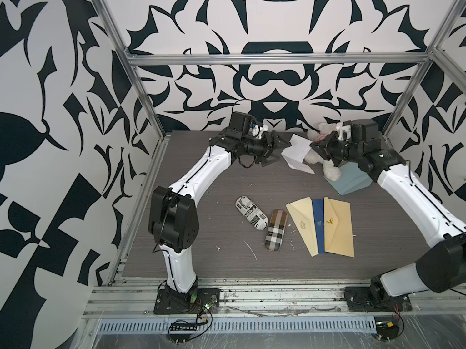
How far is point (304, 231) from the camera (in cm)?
89.3
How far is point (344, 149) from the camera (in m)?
0.668
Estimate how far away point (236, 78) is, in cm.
102.7
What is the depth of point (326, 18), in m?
0.841
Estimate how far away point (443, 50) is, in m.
0.880
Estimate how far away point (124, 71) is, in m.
0.957
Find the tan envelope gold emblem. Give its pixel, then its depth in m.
(338, 233), 0.884 m
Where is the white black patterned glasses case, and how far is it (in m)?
(248, 208), 0.923 m
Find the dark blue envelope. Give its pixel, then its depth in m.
(318, 205), 0.957 m
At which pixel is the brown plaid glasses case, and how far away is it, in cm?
(275, 233), 86.1 cm
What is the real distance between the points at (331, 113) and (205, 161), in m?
0.800
